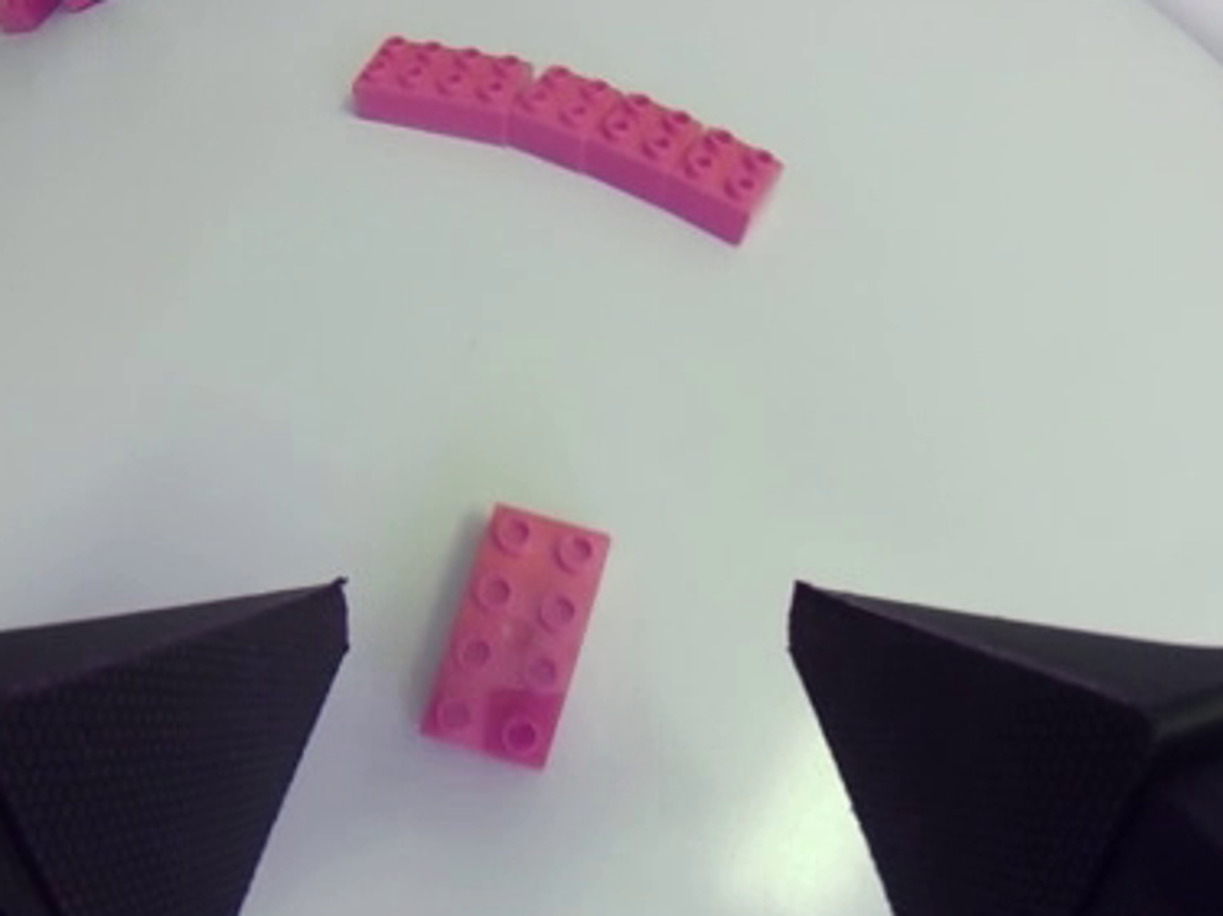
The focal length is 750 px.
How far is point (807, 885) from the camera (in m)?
0.17
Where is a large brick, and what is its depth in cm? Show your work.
Pixel: (516, 630)
Opposite edges: (451, 616), (579, 655)
Span in pixels = sqrt((579 - 451)^2 + (655 - 616)^2) = 134 px
True span: about 3.2 cm
Distance from the camera = focal length * true span / span in pixels = 750 * 3.2 / 134 = 17.9 cm
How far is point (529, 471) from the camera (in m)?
0.21
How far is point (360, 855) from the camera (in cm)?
16.4
